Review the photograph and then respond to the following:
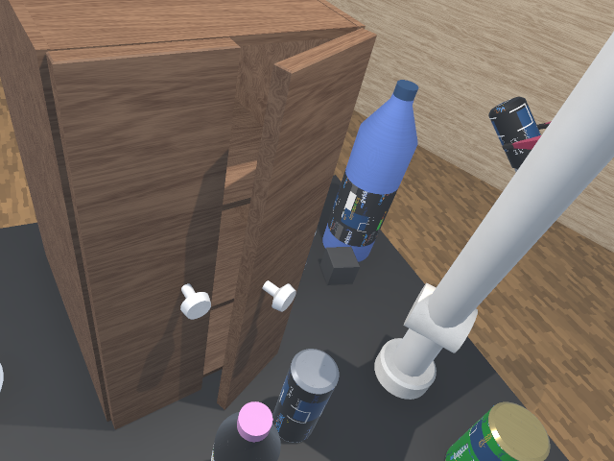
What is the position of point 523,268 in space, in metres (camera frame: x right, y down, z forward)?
(1.025, 0.181, 2.288)

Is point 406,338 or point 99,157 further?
point 406,338

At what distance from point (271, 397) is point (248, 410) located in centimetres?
21.1

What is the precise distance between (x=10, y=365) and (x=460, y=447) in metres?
0.56

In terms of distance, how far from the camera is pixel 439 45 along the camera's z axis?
101.93 inches

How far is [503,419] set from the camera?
51.8 centimetres

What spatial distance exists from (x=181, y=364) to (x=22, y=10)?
1.241ft

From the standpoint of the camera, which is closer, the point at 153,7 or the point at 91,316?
the point at 153,7

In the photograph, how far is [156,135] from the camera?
295 mm

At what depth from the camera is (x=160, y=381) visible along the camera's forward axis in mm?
513

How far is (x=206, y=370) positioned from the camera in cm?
60.3

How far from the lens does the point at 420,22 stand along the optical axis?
259.5 centimetres

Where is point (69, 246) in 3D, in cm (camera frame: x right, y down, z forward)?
(-18.9, 1.3, 35.6)

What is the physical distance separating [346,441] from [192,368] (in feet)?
0.71

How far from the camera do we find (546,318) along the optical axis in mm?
2077

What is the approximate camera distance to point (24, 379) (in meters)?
0.55

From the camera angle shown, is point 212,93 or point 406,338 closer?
point 212,93
